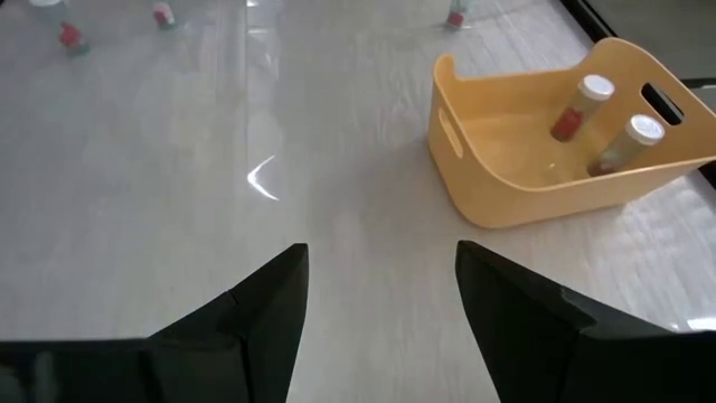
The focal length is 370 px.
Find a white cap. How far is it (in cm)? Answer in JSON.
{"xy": [595, 85], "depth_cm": 30.8}
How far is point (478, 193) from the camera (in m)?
0.259
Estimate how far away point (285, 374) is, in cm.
8.2
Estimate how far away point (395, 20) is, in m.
0.456
